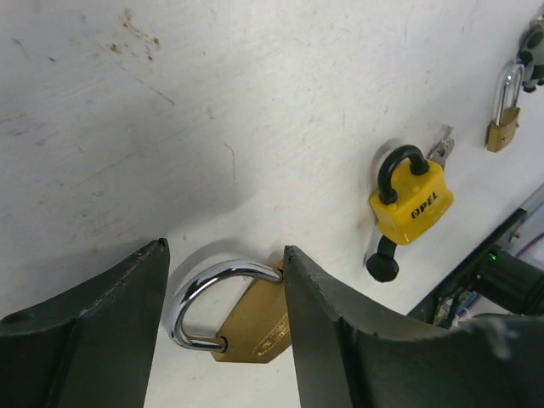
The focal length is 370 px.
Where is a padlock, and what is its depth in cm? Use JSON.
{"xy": [505, 122], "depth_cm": 29.3}
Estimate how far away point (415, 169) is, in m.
0.223
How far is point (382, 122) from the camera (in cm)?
20.6
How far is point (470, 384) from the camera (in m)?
0.034
